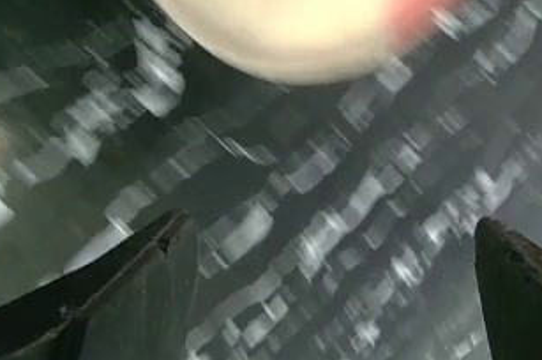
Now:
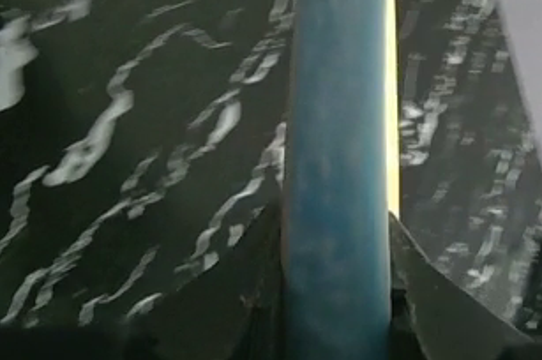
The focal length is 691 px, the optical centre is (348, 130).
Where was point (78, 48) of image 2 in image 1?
[70, 191]
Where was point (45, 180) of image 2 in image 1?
hidden
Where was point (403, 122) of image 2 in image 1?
[472, 196]
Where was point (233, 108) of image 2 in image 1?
[262, 220]
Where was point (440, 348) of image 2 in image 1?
on the gripper
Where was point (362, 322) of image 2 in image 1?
moved
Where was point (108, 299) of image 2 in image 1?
out of view
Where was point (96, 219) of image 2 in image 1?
hidden
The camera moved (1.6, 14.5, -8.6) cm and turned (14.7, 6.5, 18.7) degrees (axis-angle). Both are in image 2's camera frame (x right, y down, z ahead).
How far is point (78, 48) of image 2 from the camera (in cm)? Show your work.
Same point in image 1: (70, 191)
Lens distortion: small
Corrected for the turn = (70, 191) rotated by (-14.7, -6.5, -18.7) degrees = (20, 498)
Disparity in y = 498 - 48 = 450 px
Pixels from centre = 498 - 130 = 368 px
Depth = (focal length * move down - pixels from centre * move ahead) / disparity = (691 * 14.5 - 368 * (-8.6)) / 450 = (10019.5 - (-3164.8)) / 450 = 13184.3 / 450 = 29.3 cm
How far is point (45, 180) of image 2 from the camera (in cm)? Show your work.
Same point in image 1: hidden, so can't triangulate
Depth by eye: about 28.5 cm
